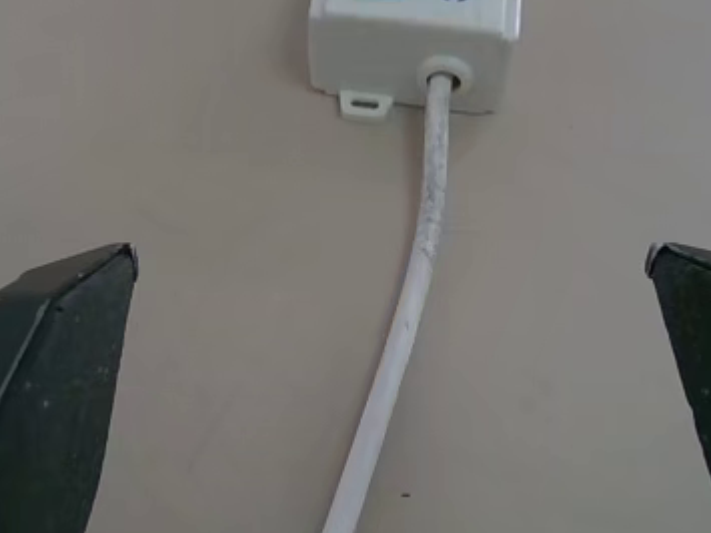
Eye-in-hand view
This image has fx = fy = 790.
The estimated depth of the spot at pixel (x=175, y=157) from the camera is 23 centimetres.
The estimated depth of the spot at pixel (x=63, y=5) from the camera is 26 centimetres.
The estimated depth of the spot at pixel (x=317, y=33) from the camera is 22 centimetres.
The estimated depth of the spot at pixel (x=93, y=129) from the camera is 23 centimetres.
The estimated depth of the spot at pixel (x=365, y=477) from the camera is 18 centimetres.
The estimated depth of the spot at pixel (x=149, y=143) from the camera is 23 centimetres.
